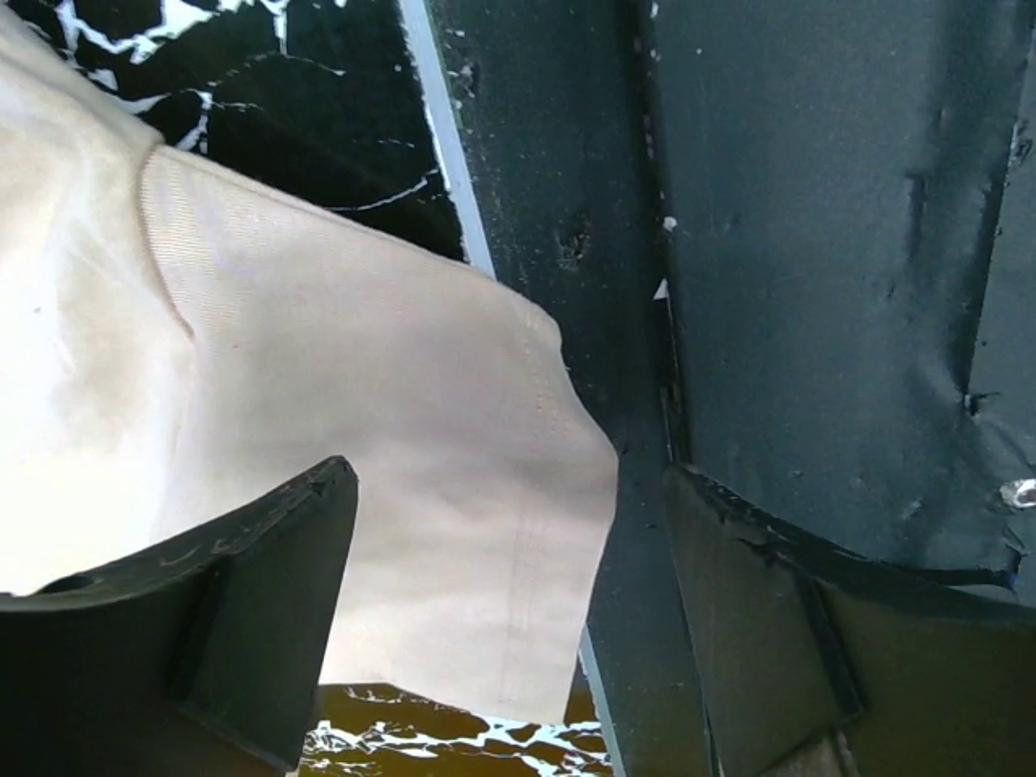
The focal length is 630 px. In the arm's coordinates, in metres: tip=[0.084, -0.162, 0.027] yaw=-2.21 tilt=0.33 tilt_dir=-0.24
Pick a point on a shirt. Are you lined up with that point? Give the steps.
Shirt: at (324, 405)
Where the gripper would land: (518, 446)
Error right in the image ≈ -0.051 m
Error up in the image ≈ 0.005 m
Image right, in the arm's axes = (cos(yaw), sin(yaw)) = (cos(-2.21), sin(-2.21)) = (-0.597, -0.803)
Image up, in the arm's axes = (-sin(yaw), cos(yaw)) = (0.803, -0.597)
Move = error right × image right + error up × image up = -0.051 × (-0.597, -0.803) + 0.005 × (0.803, -0.597) = (0.034, 0.038) m
New position = tip + move = (0.084, -0.162) + (0.034, 0.038) = (0.118, -0.124) m
Length of the move = √(0.034² + 0.038²) = 0.051 m
Lined up (within 0.02 m)? 0.051 ≥ 0.02, so no
